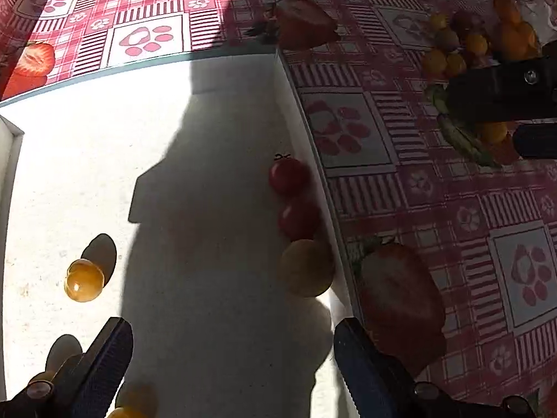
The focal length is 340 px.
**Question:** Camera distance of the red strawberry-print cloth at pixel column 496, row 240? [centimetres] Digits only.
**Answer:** 17.5

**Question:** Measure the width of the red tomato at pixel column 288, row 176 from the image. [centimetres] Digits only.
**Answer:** 2.1

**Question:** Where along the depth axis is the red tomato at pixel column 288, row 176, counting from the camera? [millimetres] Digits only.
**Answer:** 176

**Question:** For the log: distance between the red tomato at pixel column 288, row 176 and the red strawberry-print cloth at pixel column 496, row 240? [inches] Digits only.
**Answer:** 5.9

